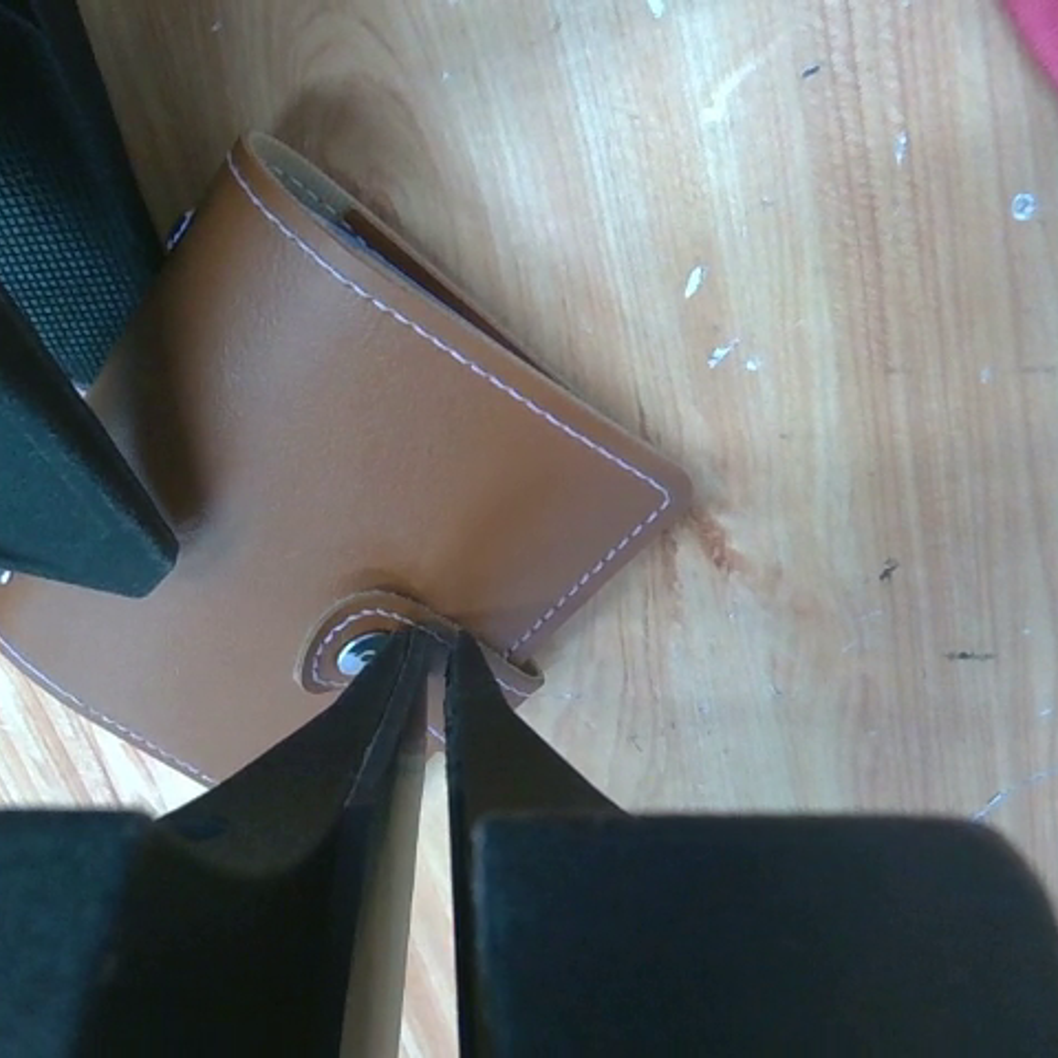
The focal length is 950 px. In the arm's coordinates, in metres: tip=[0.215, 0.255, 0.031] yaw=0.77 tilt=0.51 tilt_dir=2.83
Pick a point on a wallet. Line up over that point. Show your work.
Wallet: at (397, 486)
Spot straight below the gripper: (458, 602)
Offset right in the image ~ -0.004 m
Offset up in the image ~ 0.028 m
Image right, in the arm's axes = (cos(yaw), sin(yaw)) = (cos(0.77), sin(0.77)) = (0.718, 0.696)
Image up, in the arm's axes = (-sin(yaw), cos(yaw)) = (-0.696, 0.718)
Move = offset right * image right + offset up * image up = -0.004 * (0.718, 0.696) + 0.028 * (-0.696, 0.718) = (-0.022, 0.017) m
Target = tip + move = (0.215, 0.255) + (-0.022, 0.017) = (0.193, 0.272) m
Distance to move = sqrt((-0.022)**2 + 0.017**2) = 0.028 m
Lined up before the move (within 0.02 m)? 0.028 >= 0.02, so no
